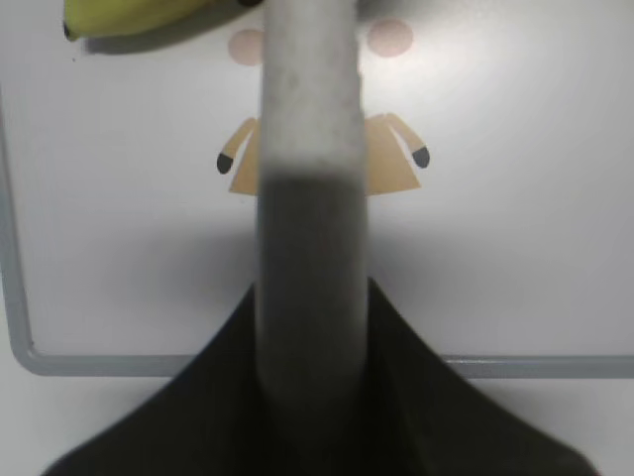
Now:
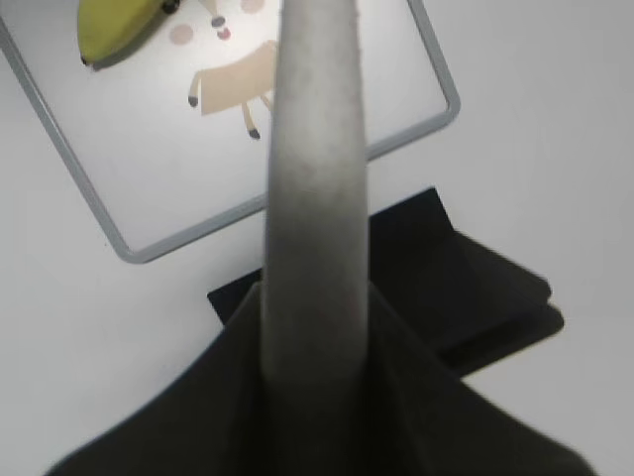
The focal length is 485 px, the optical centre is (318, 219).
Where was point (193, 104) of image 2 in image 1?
[222, 168]
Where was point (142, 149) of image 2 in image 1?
[114, 200]
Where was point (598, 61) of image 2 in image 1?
out of view
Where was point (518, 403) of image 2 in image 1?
out of view
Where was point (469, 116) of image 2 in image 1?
out of view
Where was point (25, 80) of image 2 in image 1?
out of view
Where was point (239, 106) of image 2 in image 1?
hidden
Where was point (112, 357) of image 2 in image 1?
out of view
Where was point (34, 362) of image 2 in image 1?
out of view
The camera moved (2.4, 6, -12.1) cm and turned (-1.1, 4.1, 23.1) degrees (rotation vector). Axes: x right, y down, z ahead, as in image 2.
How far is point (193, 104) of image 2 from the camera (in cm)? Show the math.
In image 1: (222, 168)
Lens distortion: small
Without the rotation = (222, 168) rotated by (1.1, -4.1, -23.1) degrees = (172, 207)
Disparity in y = 207 − 104 = 103 px
Pixels from centre = 207 − 219 = -12 px
Depth = (focal length × move down − pixels from centre × move ahead) / disparity = (485 × 6 − (-12) × (-12.1)) / 103 = (2910 − 145.2) / 103 = 2764.8 / 103 = 26.8 cm
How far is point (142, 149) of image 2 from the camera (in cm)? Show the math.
In image 1: (114, 200)
Lens distortion: small
Without the rotation = (114, 200) rotated by (1.1, -4.1, -23.1) degrees = (80, 281)
Disparity in y = 281 − 149 = 132 px
Pixels from centre = 281 − 219 = 62 px
Depth = (focal length × move down − pixels from centre × move ahead) / disparity = (485 × 6 − 62 × (-12.1)) / 132 = (2910 − (-750.2)) / 132 = 3660.2 / 132 = 27.7 cm
